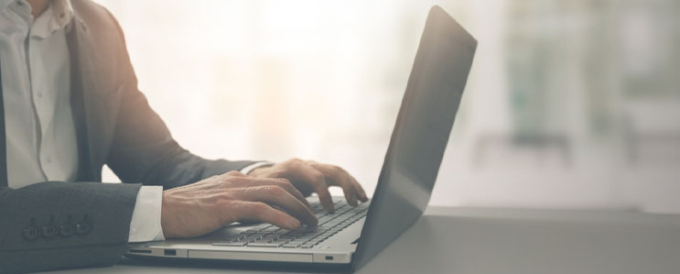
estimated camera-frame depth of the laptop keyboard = 4.1 feet
